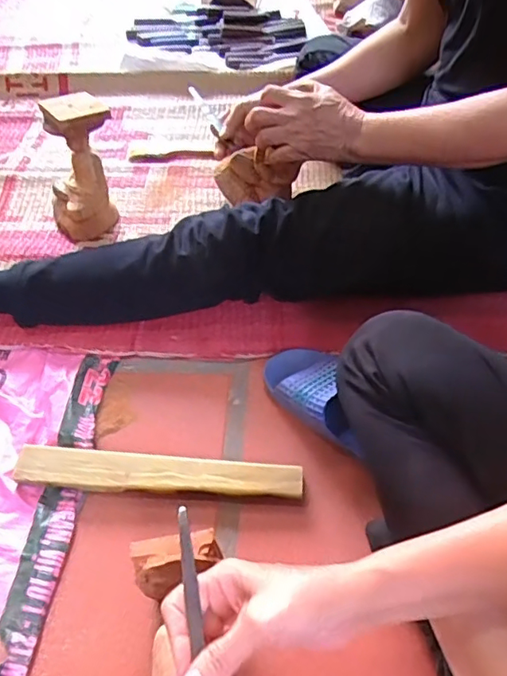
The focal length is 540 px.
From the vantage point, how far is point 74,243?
78.7 cm

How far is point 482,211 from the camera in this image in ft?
2.027

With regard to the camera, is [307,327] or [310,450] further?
[307,327]

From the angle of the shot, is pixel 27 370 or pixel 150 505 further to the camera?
pixel 27 370

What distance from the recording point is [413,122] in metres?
0.582

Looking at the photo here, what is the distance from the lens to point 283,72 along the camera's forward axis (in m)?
1.063

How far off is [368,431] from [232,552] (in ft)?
0.584

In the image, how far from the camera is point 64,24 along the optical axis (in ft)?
4.295

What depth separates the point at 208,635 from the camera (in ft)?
1.155

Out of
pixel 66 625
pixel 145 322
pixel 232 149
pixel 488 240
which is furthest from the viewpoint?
pixel 232 149

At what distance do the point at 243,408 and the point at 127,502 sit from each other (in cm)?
16.0

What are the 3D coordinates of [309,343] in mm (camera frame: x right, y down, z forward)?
(67, 7, 657)

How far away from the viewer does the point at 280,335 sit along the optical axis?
0.666 metres

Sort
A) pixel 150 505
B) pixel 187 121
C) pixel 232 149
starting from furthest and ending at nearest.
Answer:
1. pixel 187 121
2. pixel 232 149
3. pixel 150 505

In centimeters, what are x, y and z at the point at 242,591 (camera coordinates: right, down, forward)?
(-0.7, 16.3, 34.6)

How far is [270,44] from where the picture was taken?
1.200 metres

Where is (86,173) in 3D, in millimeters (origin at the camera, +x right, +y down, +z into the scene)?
(-233, -230, 763)

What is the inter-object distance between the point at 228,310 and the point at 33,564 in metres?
0.360

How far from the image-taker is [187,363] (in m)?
0.651

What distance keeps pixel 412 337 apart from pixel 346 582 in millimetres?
213

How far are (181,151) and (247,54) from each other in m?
0.377

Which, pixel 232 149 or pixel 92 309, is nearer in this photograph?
pixel 92 309

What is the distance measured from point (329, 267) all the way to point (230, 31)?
0.824 m
